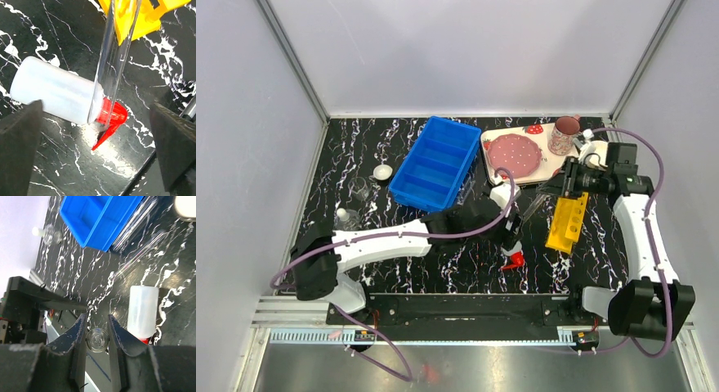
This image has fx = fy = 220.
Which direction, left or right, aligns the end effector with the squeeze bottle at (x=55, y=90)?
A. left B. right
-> A
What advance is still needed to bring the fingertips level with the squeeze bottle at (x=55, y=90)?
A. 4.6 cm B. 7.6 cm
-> B
